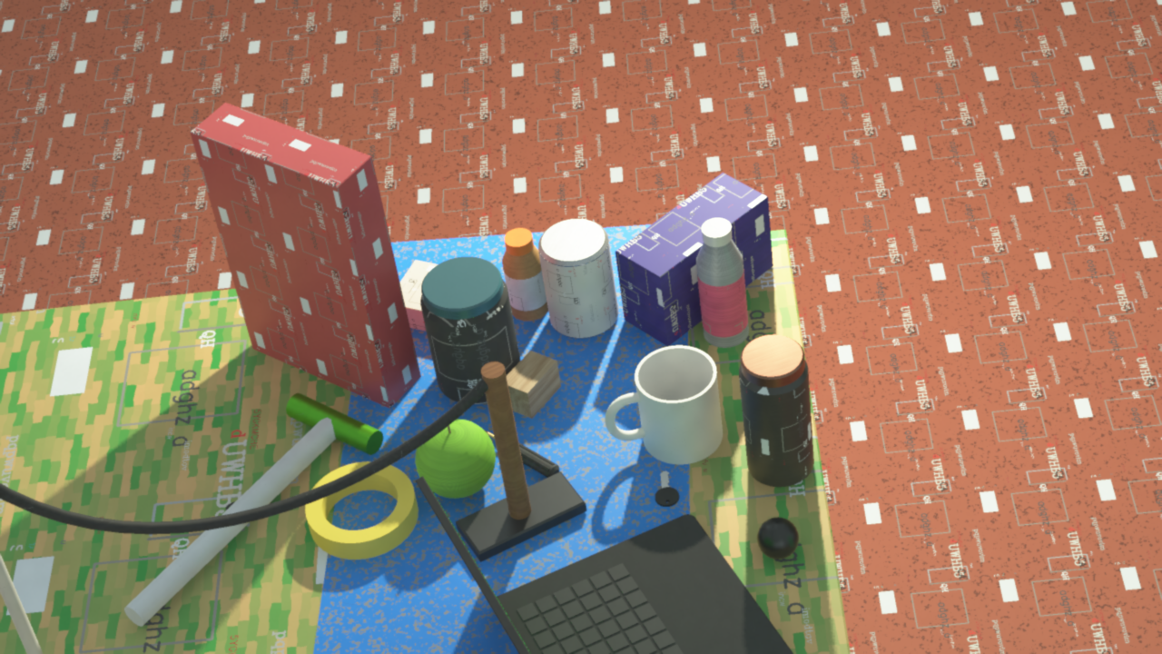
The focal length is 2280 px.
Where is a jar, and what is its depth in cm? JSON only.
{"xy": [467, 322], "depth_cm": 228.5}
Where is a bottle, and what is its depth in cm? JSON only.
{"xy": [722, 286], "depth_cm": 233.0}
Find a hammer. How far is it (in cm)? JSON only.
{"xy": [259, 495], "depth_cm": 227.4}
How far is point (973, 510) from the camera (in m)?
3.129
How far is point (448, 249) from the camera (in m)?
2.555
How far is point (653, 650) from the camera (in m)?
2.086
